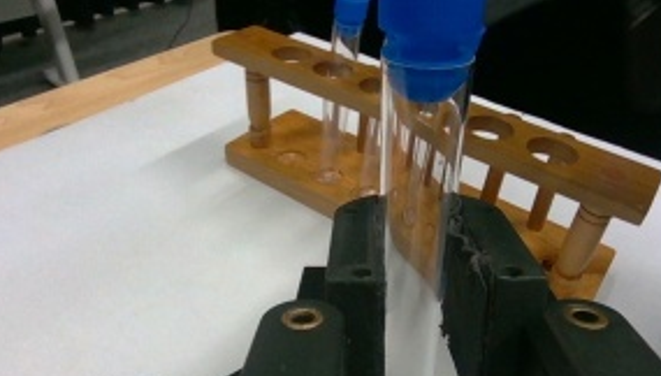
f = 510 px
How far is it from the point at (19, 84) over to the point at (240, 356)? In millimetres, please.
Roughly 1872 millimetres.
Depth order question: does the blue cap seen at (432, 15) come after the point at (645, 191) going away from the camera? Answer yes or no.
No.
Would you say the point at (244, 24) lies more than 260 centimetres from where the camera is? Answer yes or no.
No.
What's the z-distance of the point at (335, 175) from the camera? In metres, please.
Roughly 0.319 metres.
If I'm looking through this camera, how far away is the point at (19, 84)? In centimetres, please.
Roughly 176.5 centimetres.
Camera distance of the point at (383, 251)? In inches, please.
Roughly 3.2 inches.
